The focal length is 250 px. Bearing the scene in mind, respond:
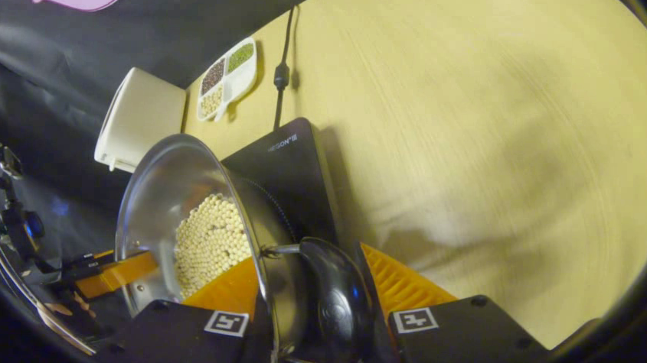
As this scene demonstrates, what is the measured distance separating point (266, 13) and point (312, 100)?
291mm

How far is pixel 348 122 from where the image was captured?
9.92 inches

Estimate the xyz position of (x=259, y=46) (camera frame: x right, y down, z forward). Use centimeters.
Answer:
(-12.2, -28.7, 38.6)

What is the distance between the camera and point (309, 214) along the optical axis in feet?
0.61

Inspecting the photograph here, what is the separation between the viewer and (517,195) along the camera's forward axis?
6.00 inches

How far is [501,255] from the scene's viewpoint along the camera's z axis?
15.0 cm

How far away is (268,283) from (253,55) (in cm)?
40.9

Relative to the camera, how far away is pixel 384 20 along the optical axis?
25.4 centimetres

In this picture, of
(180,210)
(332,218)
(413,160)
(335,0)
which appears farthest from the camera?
(335,0)

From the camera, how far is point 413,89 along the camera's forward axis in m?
0.22

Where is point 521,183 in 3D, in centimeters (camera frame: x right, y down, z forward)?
(16.0, 0.9, 15.2)

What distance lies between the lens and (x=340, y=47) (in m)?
0.28

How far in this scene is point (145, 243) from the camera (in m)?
0.25

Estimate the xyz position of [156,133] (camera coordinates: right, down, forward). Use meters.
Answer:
(-0.340, -0.100, 0.408)

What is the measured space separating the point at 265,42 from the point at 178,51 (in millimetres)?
215

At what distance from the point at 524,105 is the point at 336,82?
213 mm

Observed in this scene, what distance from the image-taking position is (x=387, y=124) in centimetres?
22.8

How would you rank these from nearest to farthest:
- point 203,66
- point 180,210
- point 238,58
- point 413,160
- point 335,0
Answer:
point 413,160 < point 180,210 < point 335,0 < point 238,58 < point 203,66

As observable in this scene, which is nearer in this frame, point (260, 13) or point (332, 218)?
point (332, 218)

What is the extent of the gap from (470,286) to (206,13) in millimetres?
604

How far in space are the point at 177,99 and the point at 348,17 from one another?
16.65 inches

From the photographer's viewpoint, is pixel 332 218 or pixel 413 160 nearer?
pixel 332 218
